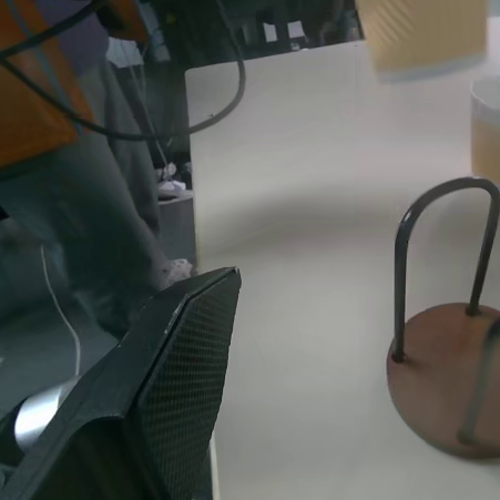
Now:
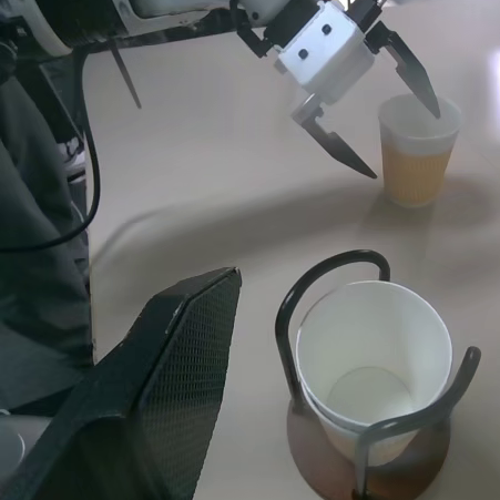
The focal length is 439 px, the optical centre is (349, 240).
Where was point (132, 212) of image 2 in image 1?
[232, 192]
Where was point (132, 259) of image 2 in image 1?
[233, 230]
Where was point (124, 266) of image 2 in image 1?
[226, 235]
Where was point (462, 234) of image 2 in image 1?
out of view
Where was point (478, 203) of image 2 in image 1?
out of view
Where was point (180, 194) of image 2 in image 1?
[275, 178]
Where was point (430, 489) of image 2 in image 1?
out of view
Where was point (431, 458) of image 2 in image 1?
out of view
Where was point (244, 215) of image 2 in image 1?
[335, 195]
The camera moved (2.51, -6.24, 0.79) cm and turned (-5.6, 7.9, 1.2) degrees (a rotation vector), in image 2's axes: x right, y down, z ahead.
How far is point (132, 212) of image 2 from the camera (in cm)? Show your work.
Match in image 1: (232, 192)
Lens distortion: small
With the camera's turn undone = (232, 192) rotated by (5.6, -7.9, -1.2) degrees = (160, 148)
Disparity in y = 148 - 212 = -64 px
Pixels from centre = 148 - 240 = -92 px
Depth = (focal length * move down - pixels from centre * move ahead) / disparity = (439 * (-6.24) - (-92) * 0.79) / (-64) = (-2739.36 - (-72.68)) / (-64) = -2666.68 / (-64) = 41.7 cm
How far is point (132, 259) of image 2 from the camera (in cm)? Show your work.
Match in image 1: (233, 230)
Lens distortion: small
With the camera's turn undone = (233, 230) rotated by (5.6, -7.9, -1.2) degrees = (164, 188)
Disparity in y = 188 - 259 = -71 px
Pixels from centre = 188 - 240 = -52 px
Depth = (focal length * move down - pixels from centre * move ahead) / disparity = (439 * (-6.24) - (-52) * 0.79) / (-71) = (-2739.36 - (-41.08)) / (-71) = -2698.28 / (-71) = 38.0 cm
